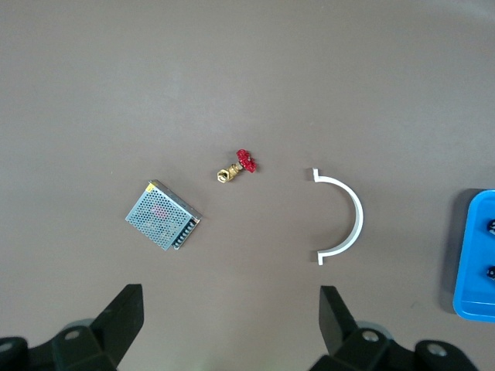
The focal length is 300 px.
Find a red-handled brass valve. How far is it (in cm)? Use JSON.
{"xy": [246, 162], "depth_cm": 57.6}
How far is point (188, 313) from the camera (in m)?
0.686
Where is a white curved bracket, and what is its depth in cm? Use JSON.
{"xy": [341, 247], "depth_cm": 60.4}
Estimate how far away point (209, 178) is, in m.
0.633
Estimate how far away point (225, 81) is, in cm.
59.9
